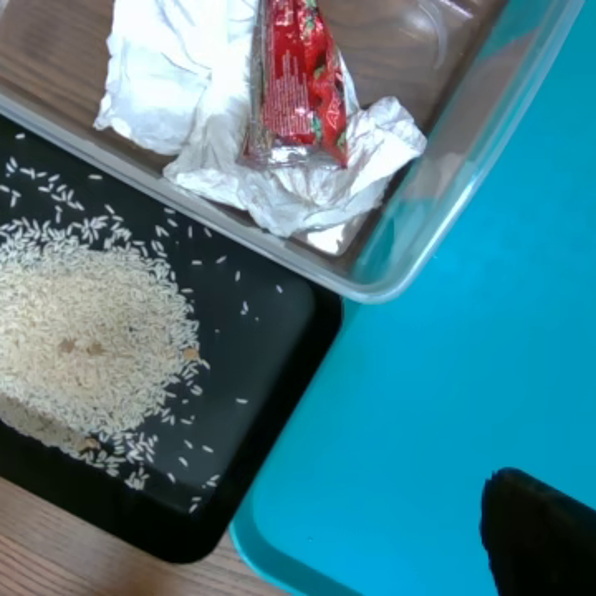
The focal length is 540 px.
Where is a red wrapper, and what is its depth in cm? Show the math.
Location: (298, 118)
Edge pixels: (250, 83), (343, 83)
Size in pixels = 343 - 250 = 93 px
Real size ≈ 4.8 cm
Depth = focal length × real size / size in pixels = 540 × 4.8 / 93 = 27.9 cm
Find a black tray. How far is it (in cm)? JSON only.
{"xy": [148, 519], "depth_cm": 33.1}
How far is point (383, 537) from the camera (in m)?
0.34
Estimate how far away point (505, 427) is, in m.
0.33
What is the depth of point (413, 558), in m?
0.34
